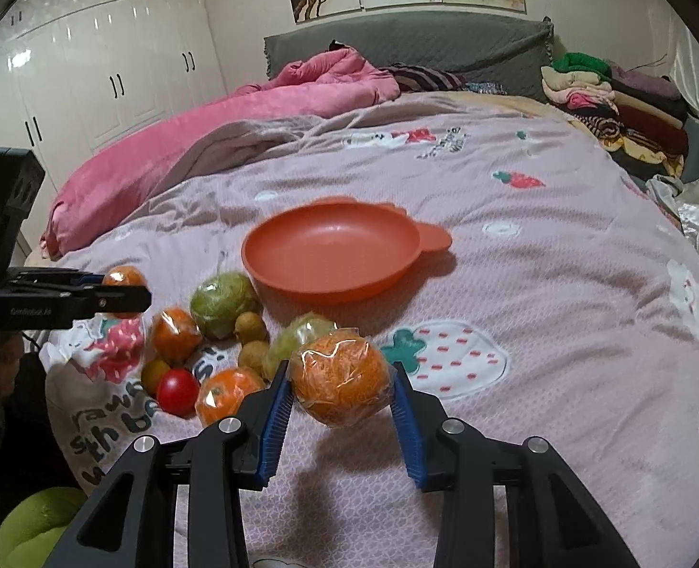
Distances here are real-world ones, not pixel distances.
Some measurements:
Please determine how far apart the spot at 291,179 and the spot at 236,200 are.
~75 mm
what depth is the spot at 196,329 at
~192 mm
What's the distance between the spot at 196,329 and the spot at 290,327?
~88 mm
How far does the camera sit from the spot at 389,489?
~105 mm
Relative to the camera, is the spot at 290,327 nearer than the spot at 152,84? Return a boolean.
true
